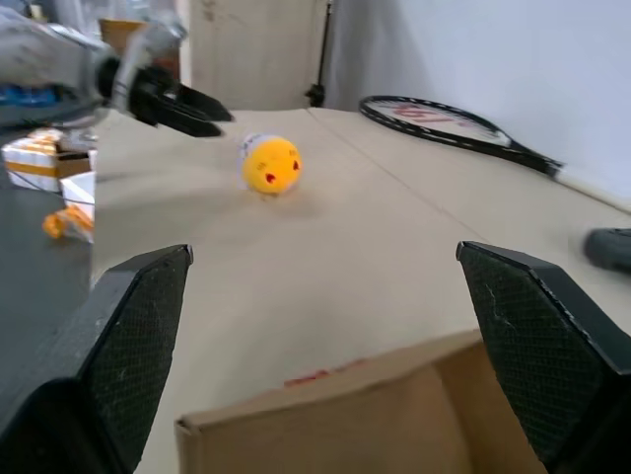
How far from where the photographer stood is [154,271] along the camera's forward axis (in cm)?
7.9

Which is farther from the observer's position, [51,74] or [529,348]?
[51,74]

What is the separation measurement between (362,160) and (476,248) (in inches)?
20.94

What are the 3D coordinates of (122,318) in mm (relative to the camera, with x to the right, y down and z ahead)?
(-31, 14, 64)

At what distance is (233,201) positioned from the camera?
444 millimetres

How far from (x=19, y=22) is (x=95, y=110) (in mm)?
90

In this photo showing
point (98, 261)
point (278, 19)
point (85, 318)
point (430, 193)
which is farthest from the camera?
point (278, 19)

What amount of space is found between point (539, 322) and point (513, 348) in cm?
1.1

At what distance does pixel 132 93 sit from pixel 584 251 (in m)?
0.508

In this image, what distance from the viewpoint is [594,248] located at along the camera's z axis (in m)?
0.421

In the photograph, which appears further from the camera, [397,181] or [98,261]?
[397,181]

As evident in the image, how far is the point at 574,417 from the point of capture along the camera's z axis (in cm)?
6.1

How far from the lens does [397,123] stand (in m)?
0.768

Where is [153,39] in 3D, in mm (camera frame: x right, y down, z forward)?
(-151, -192, 377)

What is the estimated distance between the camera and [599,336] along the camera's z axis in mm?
60

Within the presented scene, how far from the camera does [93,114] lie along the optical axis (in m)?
0.402

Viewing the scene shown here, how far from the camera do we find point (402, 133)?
0.769 metres

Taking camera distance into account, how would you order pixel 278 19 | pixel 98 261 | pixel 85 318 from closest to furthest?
pixel 85 318
pixel 98 261
pixel 278 19

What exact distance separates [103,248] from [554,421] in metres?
0.361

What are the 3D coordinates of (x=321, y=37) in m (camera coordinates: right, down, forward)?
(0.038, -0.534, 1.040)

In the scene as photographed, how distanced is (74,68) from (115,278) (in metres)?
0.385

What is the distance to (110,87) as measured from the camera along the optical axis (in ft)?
1.258

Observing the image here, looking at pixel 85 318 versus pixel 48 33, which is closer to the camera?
pixel 85 318
